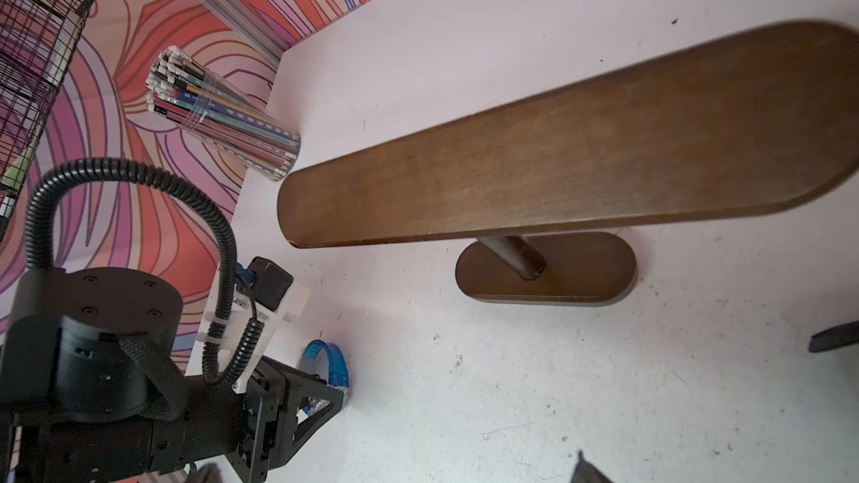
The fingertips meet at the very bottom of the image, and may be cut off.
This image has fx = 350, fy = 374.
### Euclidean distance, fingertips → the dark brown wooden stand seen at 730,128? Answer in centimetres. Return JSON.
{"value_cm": 12.6}

